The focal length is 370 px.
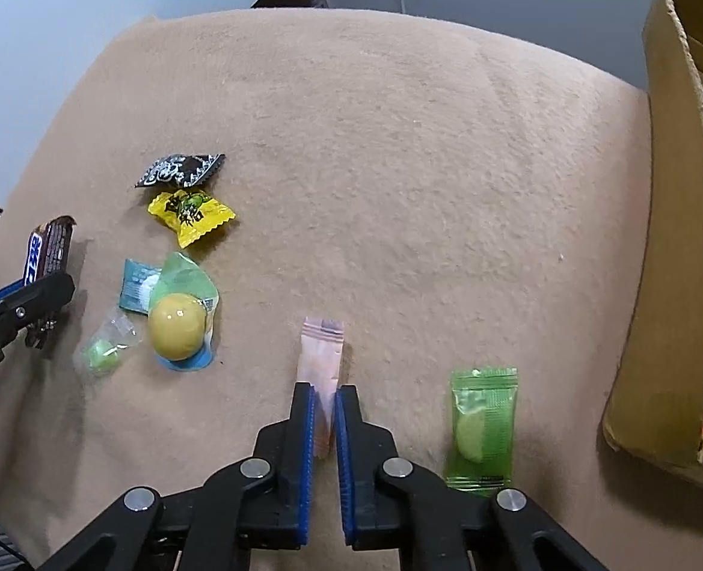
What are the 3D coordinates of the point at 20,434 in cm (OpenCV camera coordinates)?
(-21.3, 9.6, 15.1)

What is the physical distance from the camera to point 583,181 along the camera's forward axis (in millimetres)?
133

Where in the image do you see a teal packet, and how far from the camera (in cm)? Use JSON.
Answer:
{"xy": [136, 282], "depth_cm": 15.3}

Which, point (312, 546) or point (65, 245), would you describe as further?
point (65, 245)

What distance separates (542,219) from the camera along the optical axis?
13.2 centimetres

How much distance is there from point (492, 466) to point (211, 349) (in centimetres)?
11.8

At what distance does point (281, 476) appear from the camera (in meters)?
0.075

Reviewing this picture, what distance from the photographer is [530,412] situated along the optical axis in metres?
0.116

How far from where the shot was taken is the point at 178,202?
15.9 centimetres

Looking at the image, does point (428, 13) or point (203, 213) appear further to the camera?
point (428, 13)

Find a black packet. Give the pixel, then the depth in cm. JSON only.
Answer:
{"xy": [180, 170], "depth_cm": 15.8}

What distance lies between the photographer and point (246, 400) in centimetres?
13.4

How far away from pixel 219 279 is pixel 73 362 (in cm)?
10.4

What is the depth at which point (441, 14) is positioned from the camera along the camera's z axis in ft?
1.652

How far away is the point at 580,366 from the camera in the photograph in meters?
0.116

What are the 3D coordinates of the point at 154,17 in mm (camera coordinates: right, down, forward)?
(-201, -293, 274)

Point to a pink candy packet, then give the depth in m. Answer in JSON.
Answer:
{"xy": [320, 352], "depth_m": 0.128}

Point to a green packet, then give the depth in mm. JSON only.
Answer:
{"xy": [483, 421], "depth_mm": 117}

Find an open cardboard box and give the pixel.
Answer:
(665, 222)

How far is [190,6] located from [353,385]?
46.3 cm

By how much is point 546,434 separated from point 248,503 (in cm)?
10.4

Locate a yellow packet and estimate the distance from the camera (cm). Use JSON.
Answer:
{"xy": [191, 214], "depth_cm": 15.2}
